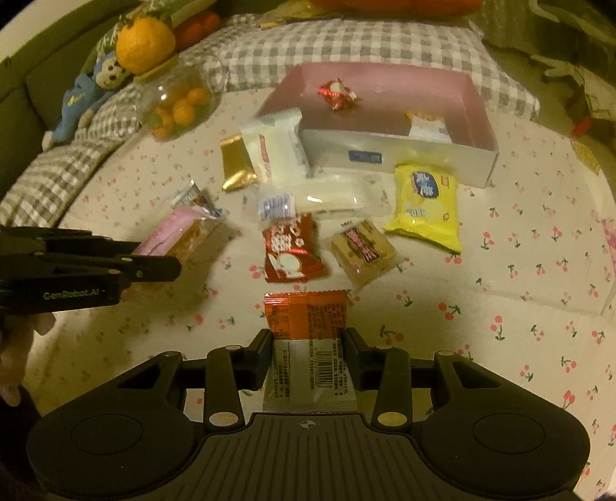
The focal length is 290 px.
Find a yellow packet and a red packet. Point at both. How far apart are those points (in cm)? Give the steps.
Yellow packet: at (426, 205), depth ≈ 21.7 cm
Red packet: at (292, 259), depth ≈ 20.6 cm
Gap across the image ≈ 11.7 cm
Depth gap = 21.7 − 20.6 = 1.1 cm
Straight-line distance = √(gap across the image² + depth gap²) = √(11.7² + 1.1²) = 11.8 cm
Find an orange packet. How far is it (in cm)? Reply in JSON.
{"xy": [300, 315], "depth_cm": 14.4}
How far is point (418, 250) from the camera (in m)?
0.22
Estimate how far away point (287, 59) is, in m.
0.39
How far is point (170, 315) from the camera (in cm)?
23.5
